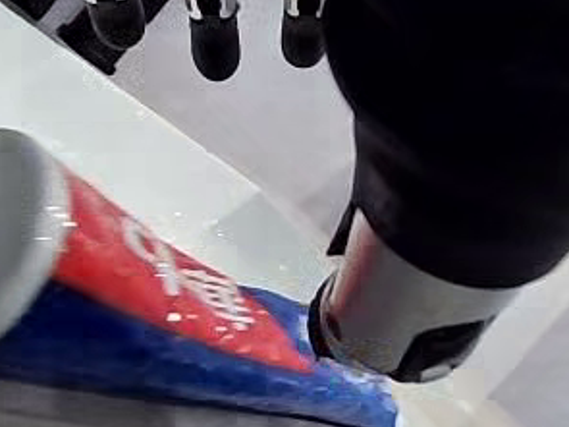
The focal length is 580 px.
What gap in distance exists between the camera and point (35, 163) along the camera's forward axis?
8.5 centimetres

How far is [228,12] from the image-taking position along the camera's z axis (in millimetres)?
201

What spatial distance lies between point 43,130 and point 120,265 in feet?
1.173

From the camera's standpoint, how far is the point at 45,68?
0.402m

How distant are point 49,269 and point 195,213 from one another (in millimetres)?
457

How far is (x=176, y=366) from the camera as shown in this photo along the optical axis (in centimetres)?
11.3

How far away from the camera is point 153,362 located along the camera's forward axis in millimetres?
108

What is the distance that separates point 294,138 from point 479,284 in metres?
0.646

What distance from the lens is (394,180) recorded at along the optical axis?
0.229 feet

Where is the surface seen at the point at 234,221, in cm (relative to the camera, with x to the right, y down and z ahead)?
(-4.7, 0.7, 56.3)

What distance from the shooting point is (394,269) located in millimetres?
83

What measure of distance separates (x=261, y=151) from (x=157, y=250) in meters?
0.596

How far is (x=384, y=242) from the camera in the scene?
81mm

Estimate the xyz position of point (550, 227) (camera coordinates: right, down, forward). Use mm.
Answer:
(29, 1, 65)

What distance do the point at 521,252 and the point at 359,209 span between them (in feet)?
0.075

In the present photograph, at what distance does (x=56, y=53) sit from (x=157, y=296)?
0.353m

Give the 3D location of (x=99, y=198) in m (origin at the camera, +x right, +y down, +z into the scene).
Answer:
(-0.031, -0.003, 0.099)

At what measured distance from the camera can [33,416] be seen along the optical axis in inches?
3.86
